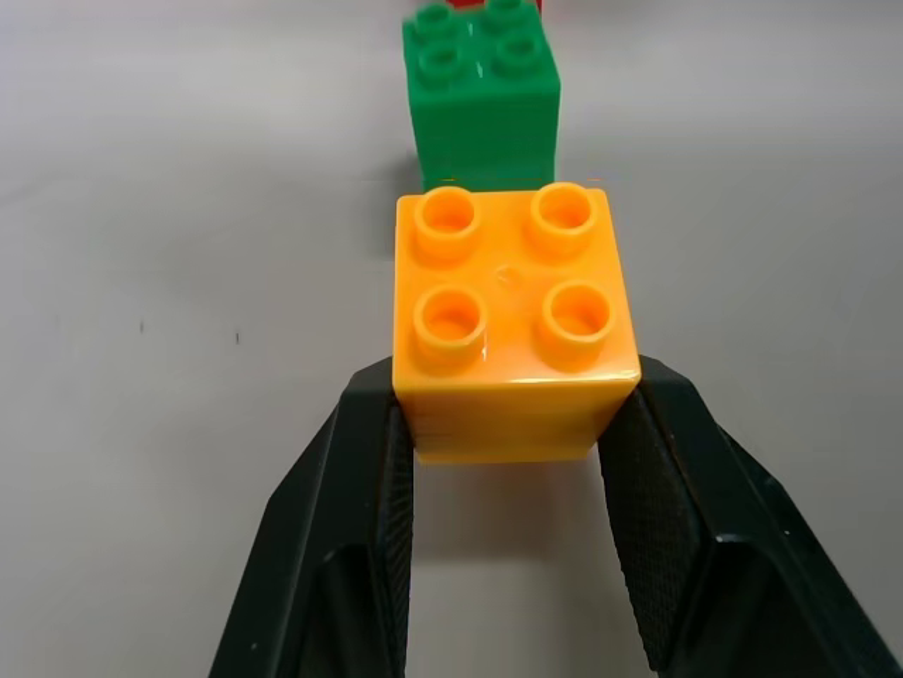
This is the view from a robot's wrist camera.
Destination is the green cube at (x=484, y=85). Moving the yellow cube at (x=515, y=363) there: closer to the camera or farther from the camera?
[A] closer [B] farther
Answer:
B
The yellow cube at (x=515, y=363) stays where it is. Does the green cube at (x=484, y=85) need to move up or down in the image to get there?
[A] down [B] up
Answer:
A
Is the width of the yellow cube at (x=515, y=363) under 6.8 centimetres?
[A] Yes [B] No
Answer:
A
